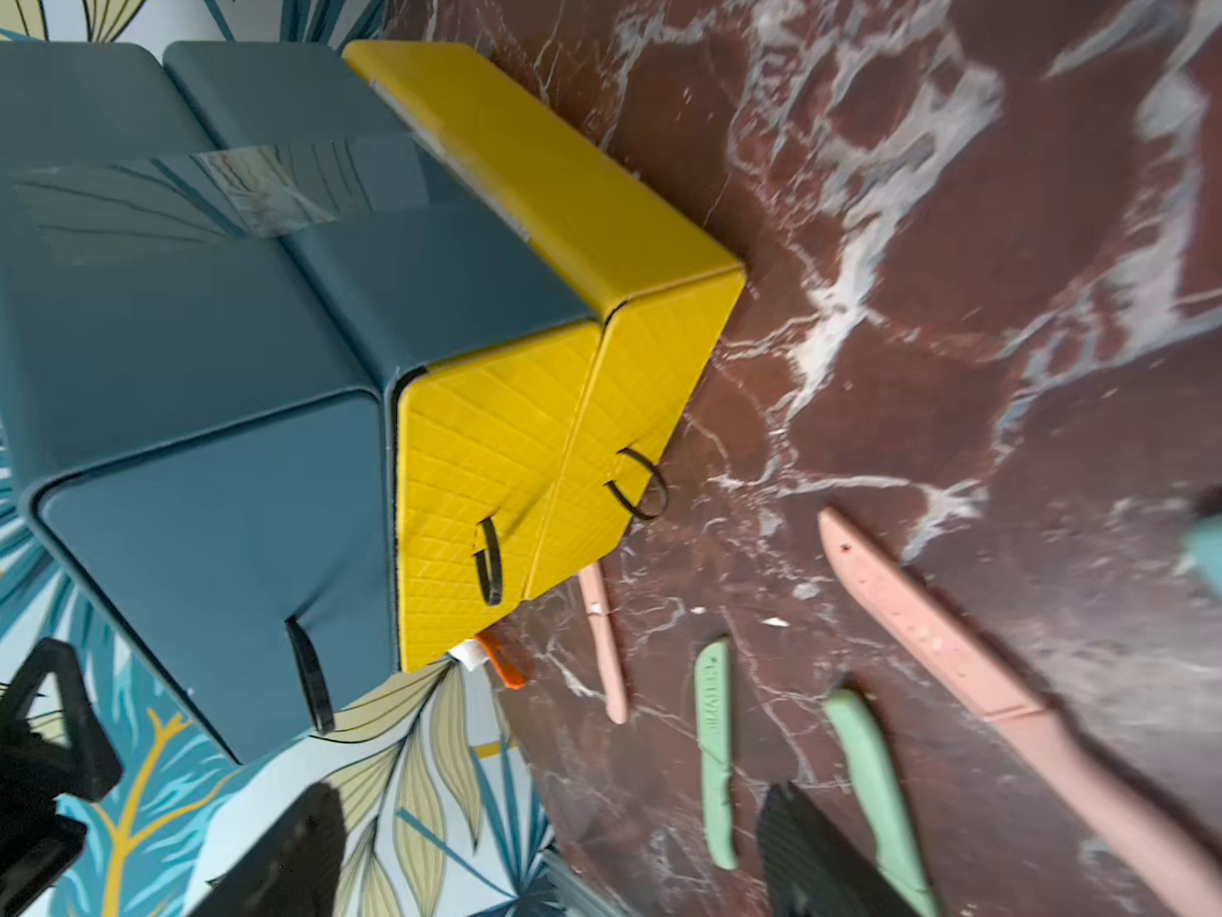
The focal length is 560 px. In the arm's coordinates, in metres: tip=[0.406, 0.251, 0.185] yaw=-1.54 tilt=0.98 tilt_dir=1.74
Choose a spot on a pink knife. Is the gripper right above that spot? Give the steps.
Pink knife: pixel (1173, 861)
Spot straight below the gripper: (1000, 487)
Error right in the picture ≈ 0.077 m
Error up in the picture ≈ -0.079 m
Picture right, in the arm's axes = (cos(yaw), sin(yaw)) = (cos(-1.54), sin(-1.54)) = (0.031, -1.000)
Picture up, in the arm's axes = (-sin(yaw), cos(yaw)) = (1.000, 0.031)
Move = error right × picture right + error up × picture up = 0.077 × (0.031, -1.000) + (-0.079) × (1.000, 0.031) = (-0.077, -0.079) m
Target = tip + move = (0.406, 0.251) + (-0.077, -0.079) = (0.329, 0.172) m
Length of the move = √((-0.077)² + (-0.079)²) = 0.110 m
Lined up (within 0.02 m)? 0.110 ≥ 0.02, so no
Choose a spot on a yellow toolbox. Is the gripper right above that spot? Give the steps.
Yellow toolbox: pixel (634, 256)
Spot straight below the gripper: (1000, 487)
Error right in the picture ≈ -0.108 m
Error up in the picture ≈ 0.051 m
Picture right, in the arm's axes = (cos(yaw), sin(yaw)) = (cos(-1.54), sin(-1.54)) = (0.031, -1.000)
Picture up, in the arm's axes = (-sin(yaw), cos(yaw)) = (1.000, 0.031)
Move = error right × picture right + error up × picture up = -0.108 × (0.031, -1.000) + 0.051 × (1.000, 0.031) = (0.048, 0.110) m
Target = tip + move = (0.406, 0.251) + (0.048, 0.110) = (0.454, 0.361) m
Length of the move = √(0.048² + 0.110²) = 0.120 m
Lined up (within 0.02 m)? 0.120 ≥ 0.02, so no
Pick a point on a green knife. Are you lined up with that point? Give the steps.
Green knife: pixel (711, 673)
Spot straight below the gripper: (1000, 487)
Error right in the picture ≈ -0.080 m
Error up in the picture ≈ -0.158 m
Picture right, in the arm's axes = (cos(yaw), sin(yaw)) = (cos(-1.54), sin(-1.54)) = (0.031, -1.000)
Picture up, in the arm's axes = (-sin(yaw), cos(yaw)) = (1.000, 0.031)
Move = error right × picture right + error up × picture up = -0.080 × (0.031, -1.000) + (-0.158) × (1.000, 0.031) = (-0.160, 0.075) m
Target = tip + move = (0.406, 0.251) + (-0.160, 0.075) = (0.246, 0.326) m
Length of the move = √((-0.160)² + 0.075²) = 0.177 m
Lined up (within 0.02 m)? 0.177 ≥ 0.02, so no
